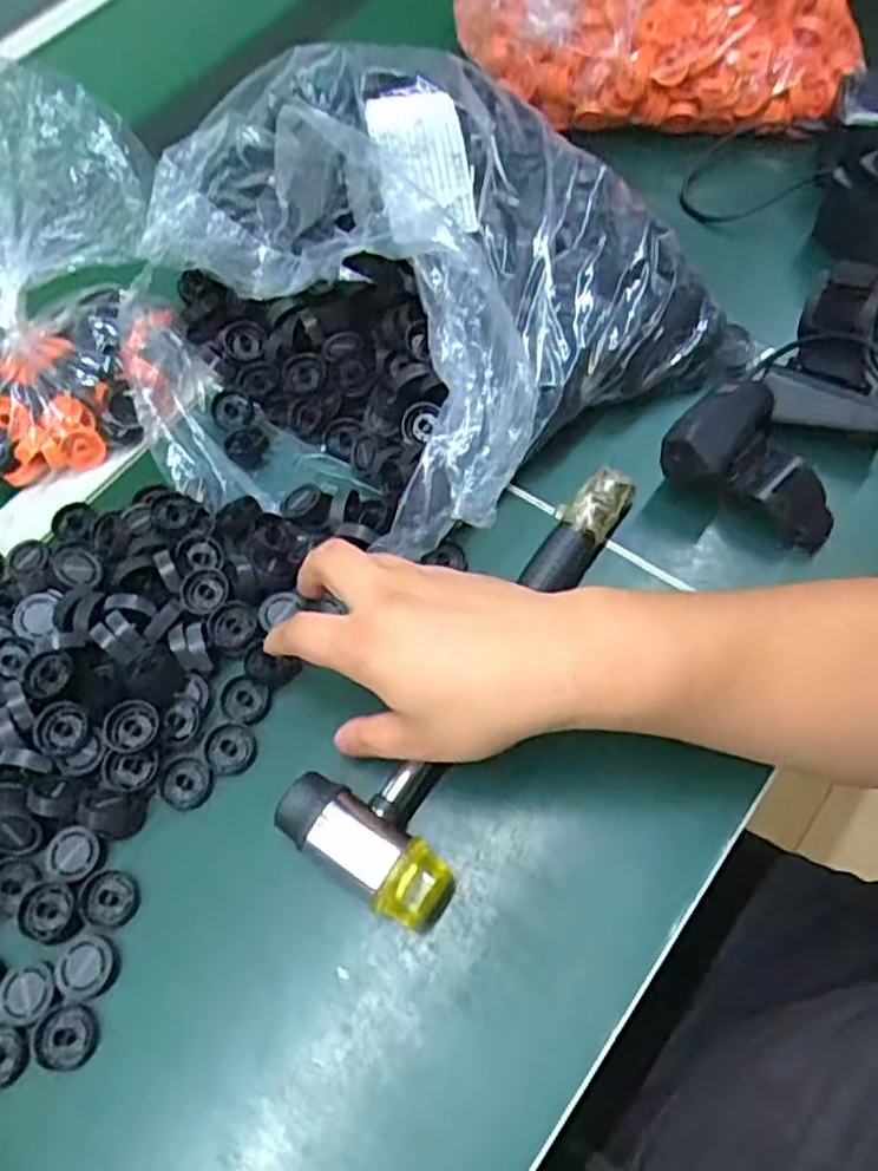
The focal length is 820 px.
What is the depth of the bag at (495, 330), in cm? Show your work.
Opposite edges: (160, 473), (622, 180)
Actual span ~ 30.3 cm
Apparent span = sqrt((622 - 160)**2 + (473 - 180)**2) = 547 px
Distance = focal length * actual span / apparent span = 820 * 30.3 / 547 = 45.4 cm
